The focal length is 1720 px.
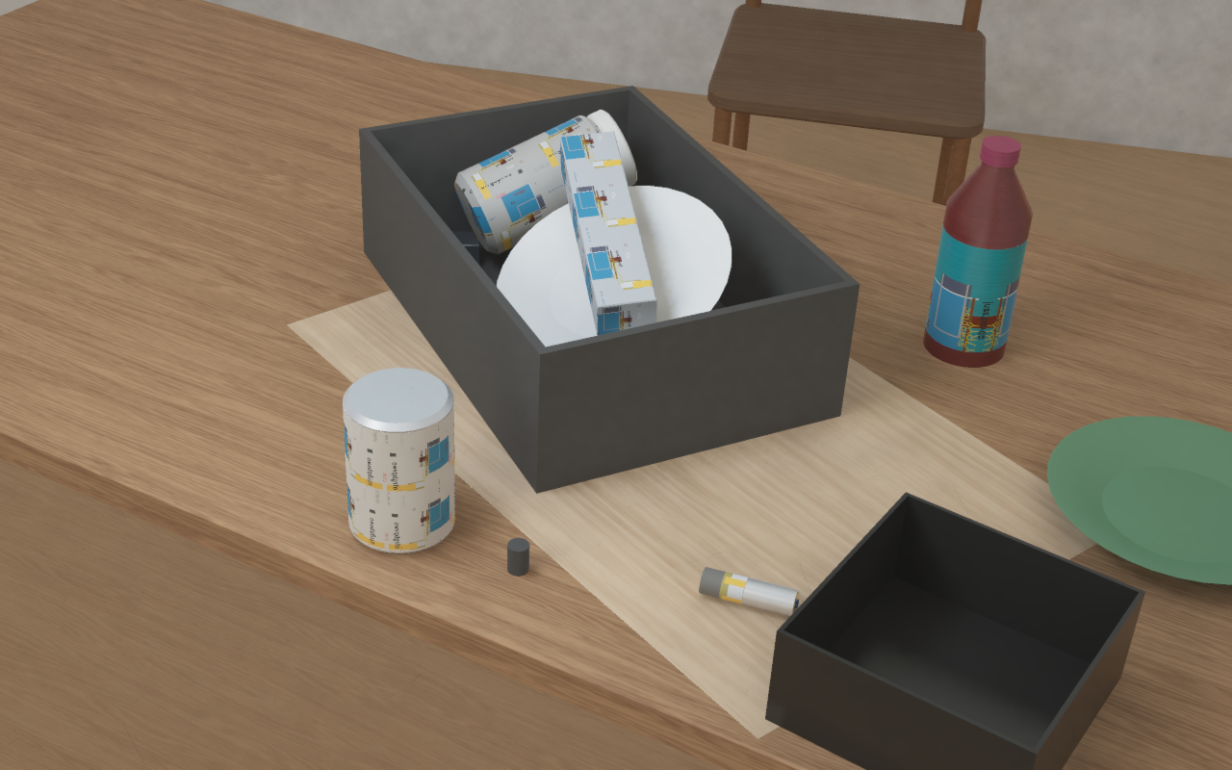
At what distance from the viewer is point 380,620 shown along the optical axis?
116.1cm

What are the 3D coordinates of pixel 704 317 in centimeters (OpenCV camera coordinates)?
(6.3, -4.9, 122.7)

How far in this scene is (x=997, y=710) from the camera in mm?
1074

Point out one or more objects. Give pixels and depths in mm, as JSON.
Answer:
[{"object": "can", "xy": [399, 460], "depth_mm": 1130}, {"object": "jar", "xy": [526, 183], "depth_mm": 1437}]

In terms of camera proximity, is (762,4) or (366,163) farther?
(762,4)

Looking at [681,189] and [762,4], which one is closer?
[681,189]

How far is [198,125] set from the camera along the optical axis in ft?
5.640

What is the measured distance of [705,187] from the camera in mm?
1452

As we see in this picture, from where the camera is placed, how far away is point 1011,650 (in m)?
1.122

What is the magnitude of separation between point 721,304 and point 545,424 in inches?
12.19

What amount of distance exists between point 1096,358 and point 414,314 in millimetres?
570

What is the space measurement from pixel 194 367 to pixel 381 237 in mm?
203

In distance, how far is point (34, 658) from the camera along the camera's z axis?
7.363 ft

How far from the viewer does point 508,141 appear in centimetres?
152.0

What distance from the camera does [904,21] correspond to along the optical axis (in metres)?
3.009

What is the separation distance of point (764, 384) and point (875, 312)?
229mm

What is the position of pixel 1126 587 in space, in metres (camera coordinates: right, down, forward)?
(0.319, 0.127, 1.072)

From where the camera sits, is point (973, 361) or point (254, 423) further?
point (973, 361)
